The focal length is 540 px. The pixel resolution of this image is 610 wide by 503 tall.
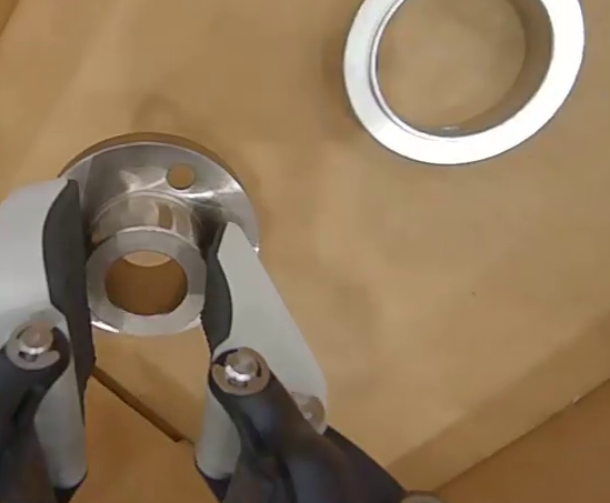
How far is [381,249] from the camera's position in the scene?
16.2cm

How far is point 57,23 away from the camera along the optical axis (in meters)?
0.141

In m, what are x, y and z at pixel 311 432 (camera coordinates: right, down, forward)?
(0.001, 0.027, 0.083)

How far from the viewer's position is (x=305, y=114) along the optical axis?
14.8 centimetres

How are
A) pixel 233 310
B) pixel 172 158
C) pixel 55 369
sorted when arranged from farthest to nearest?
1. pixel 172 158
2. pixel 233 310
3. pixel 55 369

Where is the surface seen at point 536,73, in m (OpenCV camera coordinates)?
(0.051, -0.040, 0.137)

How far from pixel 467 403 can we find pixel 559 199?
2.57 inches

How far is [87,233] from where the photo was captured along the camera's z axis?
11.3cm

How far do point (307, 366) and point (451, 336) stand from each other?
8.3 centimetres

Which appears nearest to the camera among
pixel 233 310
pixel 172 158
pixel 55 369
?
pixel 55 369

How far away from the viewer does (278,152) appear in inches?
5.98

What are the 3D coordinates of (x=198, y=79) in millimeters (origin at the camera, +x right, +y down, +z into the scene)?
(-28, -48, 145)

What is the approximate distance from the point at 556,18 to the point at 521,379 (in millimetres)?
98

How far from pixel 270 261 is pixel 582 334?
0.085 meters

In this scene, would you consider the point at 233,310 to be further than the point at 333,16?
No

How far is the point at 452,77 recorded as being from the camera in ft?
0.473

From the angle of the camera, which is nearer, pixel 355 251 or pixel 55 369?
pixel 55 369

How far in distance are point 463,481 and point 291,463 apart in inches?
5.17

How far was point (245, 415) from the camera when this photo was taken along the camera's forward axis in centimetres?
8.4

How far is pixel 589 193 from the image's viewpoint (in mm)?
154

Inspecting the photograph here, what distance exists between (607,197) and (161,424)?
0.148m

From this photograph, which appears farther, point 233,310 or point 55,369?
point 233,310

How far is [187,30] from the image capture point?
141 mm
